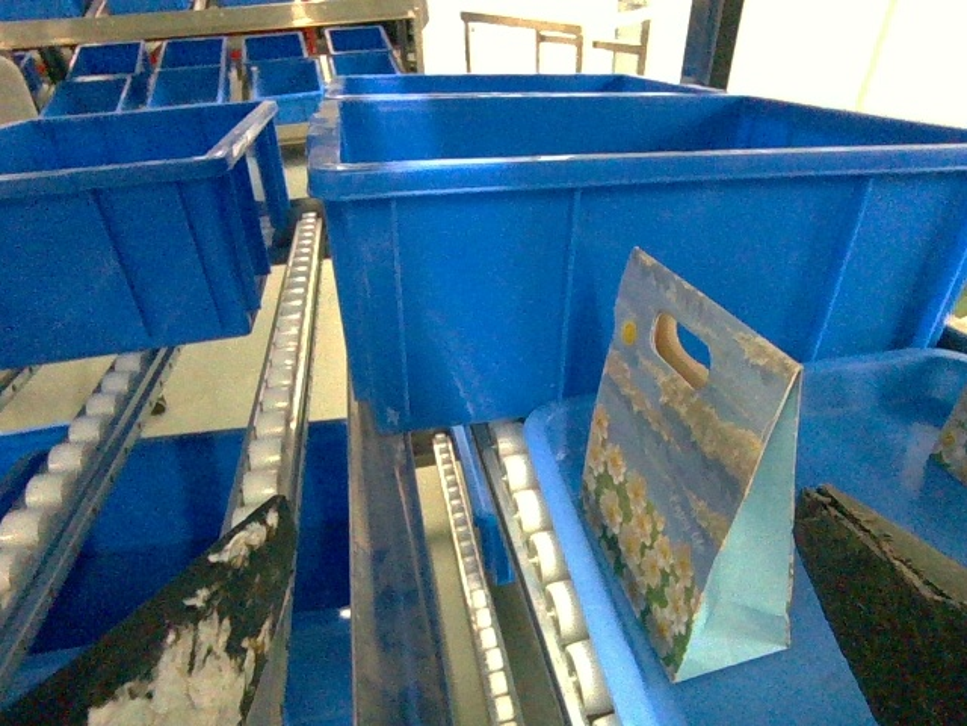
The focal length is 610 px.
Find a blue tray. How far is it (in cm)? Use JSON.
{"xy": [874, 409], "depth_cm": 44.2}
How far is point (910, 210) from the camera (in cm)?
40.6
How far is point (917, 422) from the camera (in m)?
0.42
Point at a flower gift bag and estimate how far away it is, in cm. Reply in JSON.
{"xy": [689, 462], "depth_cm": 24.1}
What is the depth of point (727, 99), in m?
0.69
